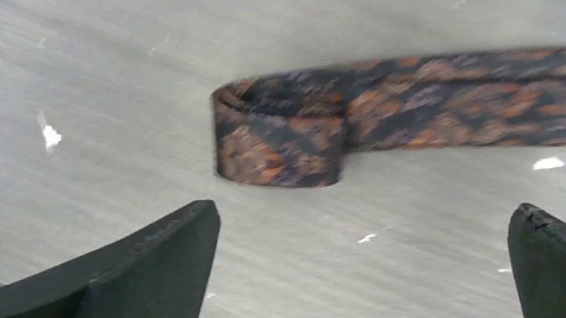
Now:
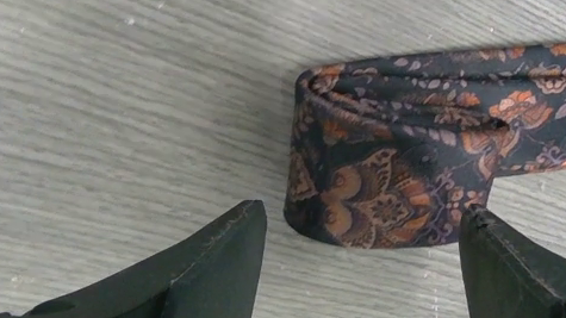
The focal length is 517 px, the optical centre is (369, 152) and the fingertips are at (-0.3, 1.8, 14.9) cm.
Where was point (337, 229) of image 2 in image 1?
[230, 172]
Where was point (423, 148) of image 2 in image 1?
[264, 126]
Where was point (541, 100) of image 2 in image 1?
[389, 97]
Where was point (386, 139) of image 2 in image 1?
[242, 120]
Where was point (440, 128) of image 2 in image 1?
[276, 114]
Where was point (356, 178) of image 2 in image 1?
[232, 142]
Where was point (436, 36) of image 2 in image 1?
[324, 55]
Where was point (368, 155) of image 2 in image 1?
[235, 129]
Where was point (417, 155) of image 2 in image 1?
[262, 130]
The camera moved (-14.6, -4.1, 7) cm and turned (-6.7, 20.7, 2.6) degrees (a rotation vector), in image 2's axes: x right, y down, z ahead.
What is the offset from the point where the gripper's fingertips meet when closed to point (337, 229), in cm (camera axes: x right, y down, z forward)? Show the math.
Same point in image 1: (230, 172)
Lens distortion: small
With the camera's turn undone = (230, 172) rotated by (6.7, -20.7, -2.6) degrees = (-4, 121)
Disparity in x = -4 - 337 = -341 px
Pixels from centre = -4 - 369 = -373 px
Depth = (focal length * move right - pixels from centre * move ahead) / disparity = (517 * (-14.6) - (-373) * 7) / (-341) = (-7548.2 - (-2611)) / (-341) = -4937.2 / (-341) = 14.5 cm
Right of the camera = (x - centre x) * depth / focal length = (337 - 369) * 14.5 / 517 = -0.9 cm
Down from the camera = (y - centre y) * depth / focal length = (229 - 152) * 14.5 / 517 = 2.2 cm
Offset = (right, down, depth) - fingertips = (-0.9, 2.2, 14.5) - (-0.3, 1.8, 14.9) = (-0.6, 0.4, -0.4) cm
Would closing now pinch that exact spot? yes
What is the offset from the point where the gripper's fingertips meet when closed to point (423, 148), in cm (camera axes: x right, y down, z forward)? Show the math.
Same point in image 1: (264, 126)
Lens distortion: small
With the camera's turn undone = (264, 126) rotated by (6.7, -20.7, -2.6) degrees = (37, 65)
Disparity in x = 37 - 423 = -386 px
Pixels from centre = 37 - 369 = -332 px
Depth = (focal length * move right - pixels from centre * move ahead) / disparity = (517 * (-14.6) - (-332) * 7) / (-386) = (-7548.2 - (-2324)) / (-386) = -5224.2 / (-386) = 13.5 cm
Right of the camera = (x - centre x) * depth / focal length = (423 - 369) * 13.5 / 517 = 1.4 cm
Down from the camera = (y - centre y) * depth / focal length = (148 - 152) * 13.5 / 517 = -0.1 cm
Offset = (right, down, depth) - fingertips = (1.4, -0.1, 13.5) - (-0.3, 1.8, 14.9) = (1.7, -1.9, -1.4) cm
Would closing now pinch that exact spot? no
